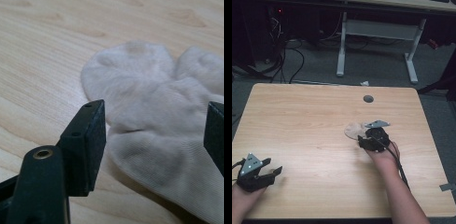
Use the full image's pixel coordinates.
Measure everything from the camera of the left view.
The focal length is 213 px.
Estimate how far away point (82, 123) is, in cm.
8.0
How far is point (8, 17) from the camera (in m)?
0.20
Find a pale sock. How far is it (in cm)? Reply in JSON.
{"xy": [165, 97], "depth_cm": 12.6}
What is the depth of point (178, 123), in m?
0.12
